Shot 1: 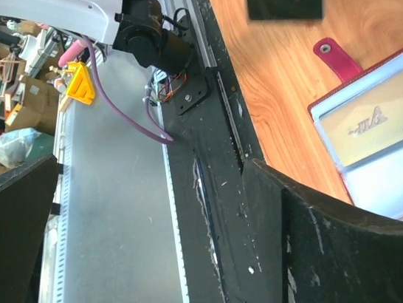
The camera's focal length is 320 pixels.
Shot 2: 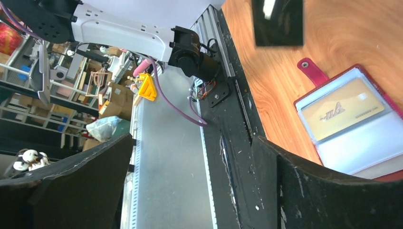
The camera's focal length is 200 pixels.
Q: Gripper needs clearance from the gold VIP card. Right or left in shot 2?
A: left
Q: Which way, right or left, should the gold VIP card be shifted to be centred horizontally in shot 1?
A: left
